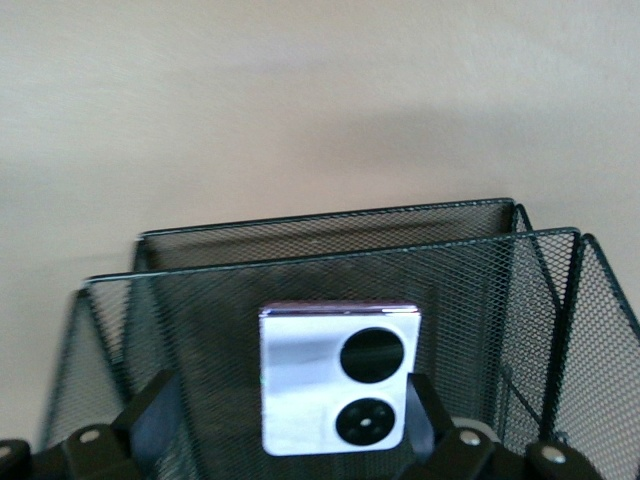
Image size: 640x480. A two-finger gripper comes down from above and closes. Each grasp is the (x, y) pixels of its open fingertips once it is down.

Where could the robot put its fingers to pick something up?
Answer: [[245, 367], [403, 367]]

